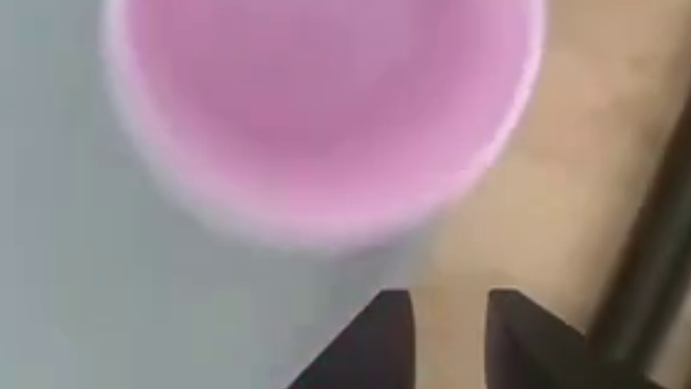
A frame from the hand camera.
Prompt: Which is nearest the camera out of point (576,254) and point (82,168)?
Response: point (82,168)

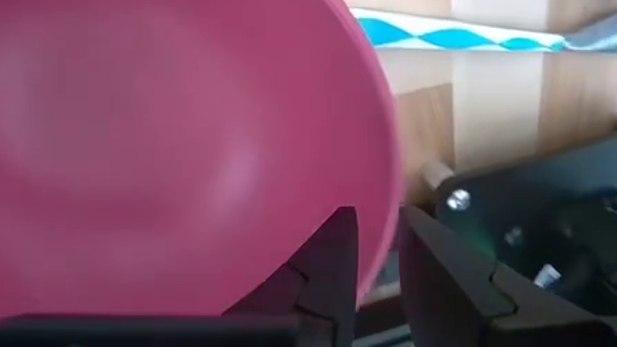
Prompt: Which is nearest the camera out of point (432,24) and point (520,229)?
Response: point (432,24)

